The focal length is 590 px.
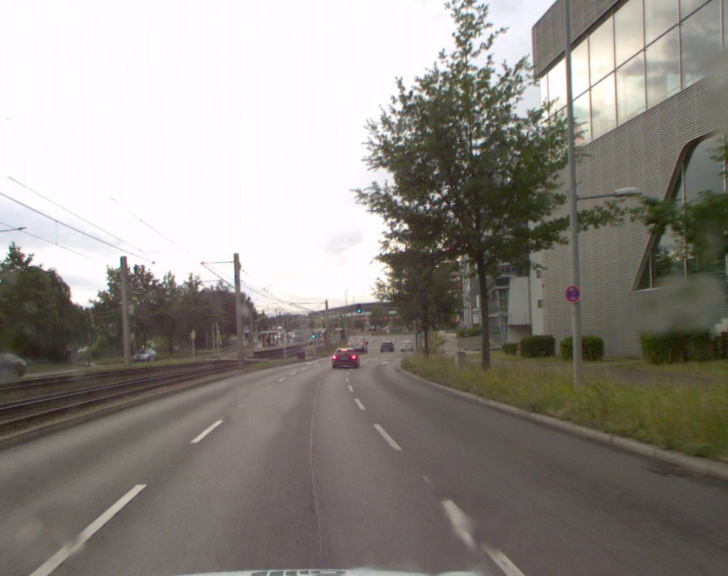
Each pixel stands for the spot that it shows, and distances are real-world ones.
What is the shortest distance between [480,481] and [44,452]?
6361 millimetres

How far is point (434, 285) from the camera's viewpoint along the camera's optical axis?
38.0 metres

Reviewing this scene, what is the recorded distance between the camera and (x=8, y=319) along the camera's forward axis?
150 feet

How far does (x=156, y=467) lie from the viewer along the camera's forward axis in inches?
284

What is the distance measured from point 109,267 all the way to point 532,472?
70.1 m

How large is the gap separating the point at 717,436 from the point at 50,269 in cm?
6392

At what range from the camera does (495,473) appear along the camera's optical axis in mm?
7125

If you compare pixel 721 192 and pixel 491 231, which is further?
pixel 491 231

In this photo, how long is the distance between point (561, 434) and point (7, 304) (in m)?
47.5

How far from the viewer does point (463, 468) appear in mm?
7450

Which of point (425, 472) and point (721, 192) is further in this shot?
point (721, 192)

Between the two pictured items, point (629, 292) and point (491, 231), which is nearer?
point (491, 231)

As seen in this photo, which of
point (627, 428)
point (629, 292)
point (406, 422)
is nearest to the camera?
point (627, 428)

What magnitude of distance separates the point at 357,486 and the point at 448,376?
667 inches

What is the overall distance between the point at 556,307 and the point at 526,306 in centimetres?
3859

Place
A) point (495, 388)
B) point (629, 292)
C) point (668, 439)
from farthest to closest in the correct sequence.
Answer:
1. point (629, 292)
2. point (495, 388)
3. point (668, 439)

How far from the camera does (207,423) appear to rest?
38.1 ft

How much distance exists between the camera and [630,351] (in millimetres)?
34506

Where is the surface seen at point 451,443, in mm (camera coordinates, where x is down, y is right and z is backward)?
(2436, 1327, -9361)

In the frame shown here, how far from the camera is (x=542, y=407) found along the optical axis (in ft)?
41.4

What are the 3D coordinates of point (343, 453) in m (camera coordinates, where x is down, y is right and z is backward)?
(2.35, -0.35, -8.33)

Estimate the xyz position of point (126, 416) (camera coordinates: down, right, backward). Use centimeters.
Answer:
(289, -549, -1274)

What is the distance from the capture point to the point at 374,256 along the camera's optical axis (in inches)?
872
